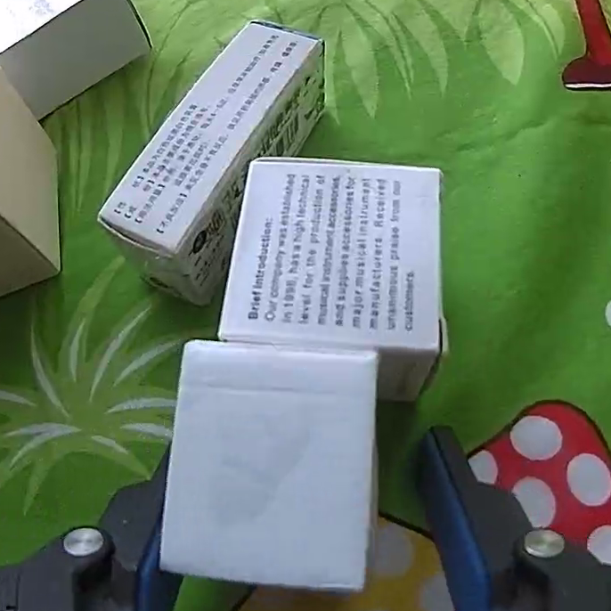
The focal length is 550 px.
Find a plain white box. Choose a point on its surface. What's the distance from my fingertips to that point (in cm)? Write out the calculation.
Where the fingertips would meet: pixel (320, 445), depth: about 12.9 cm
Plain white box: pixel (272, 468), depth: about 8.2 cm
Ahead = object depth - fingertip depth = 8.2 - 12.9 = -4.7 cm
Right of the fingertips: about -0.8 cm
Down from the fingertips: about -1.0 cm
Straight-line distance = sqrt(ahead^2 + right^2 + down^2) = sqrt((-4.7)^2 + (-0.8)^2 + (-1.0)^2) = 4.9 cm
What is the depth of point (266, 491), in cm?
8.0
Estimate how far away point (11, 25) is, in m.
0.15
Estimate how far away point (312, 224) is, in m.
0.11
